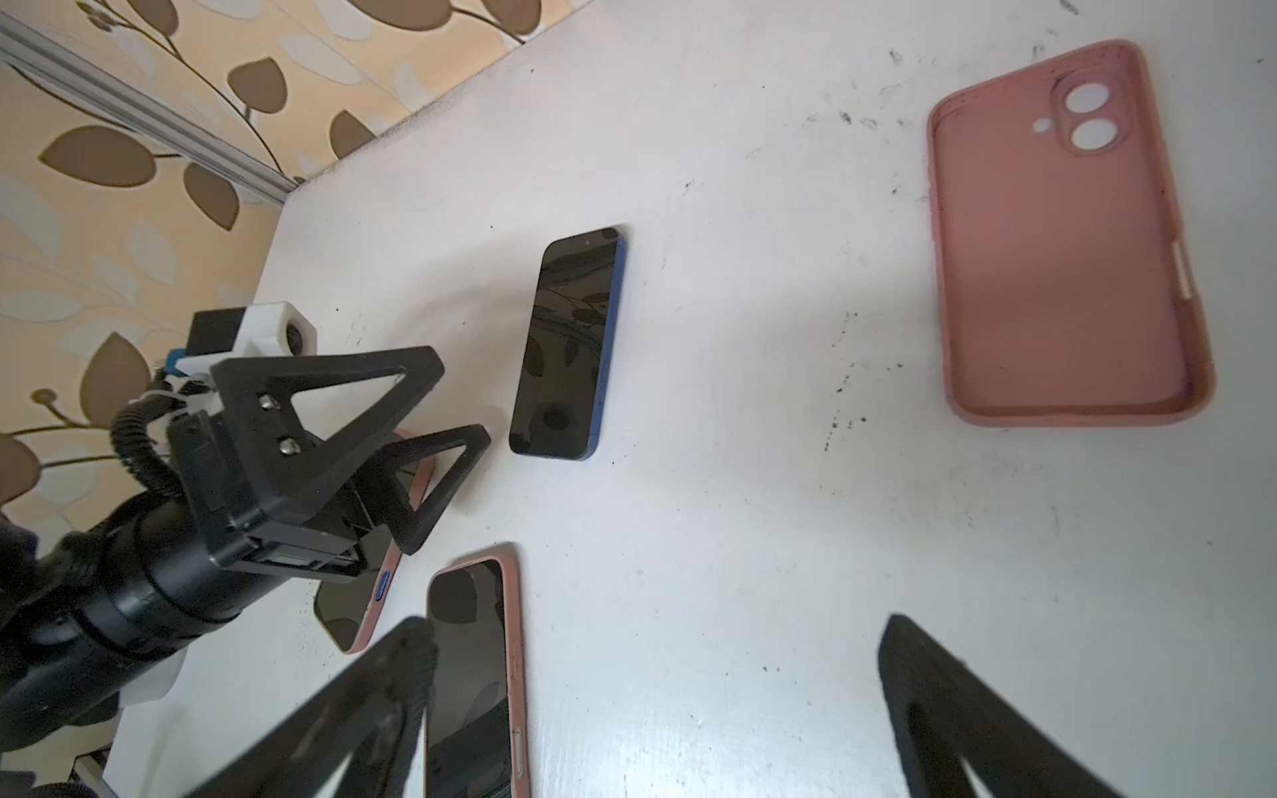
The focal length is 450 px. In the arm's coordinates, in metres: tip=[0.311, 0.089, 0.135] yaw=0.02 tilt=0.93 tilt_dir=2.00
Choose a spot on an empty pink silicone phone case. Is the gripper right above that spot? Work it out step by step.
Empty pink silicone phone case: pixel (1058, 263)
Where the gripper would land: (784, 603)
Offset right in the picture ≈ 0.122 m
Offset up in the picture ≈ 0.120 m
Picture right, in the arm's axes = (cos(yaw), sin(yaw)) = (cos(0.02), sin(0.02)) = (1.000, 0.020)
Picture up, in the arm's axes = (-sin(yaw), cos(yaw)) = (-0.020, 1.000)
Move = offset right × picture right + offset up × picture up = 0.122 × (1.000, 0.020) + 0.120 × (-0.020, 1.000) = (0.120, 0.122) m
Target = tip + move = (0.311, 0.089) + (0.120, 0.122) = (0.431, 0.211) m
Length of the move = √(0.120² + 0.122²) = 0.171 m
Lined up (within 0.02 m)? 0.171 ≥ 0.02, so no
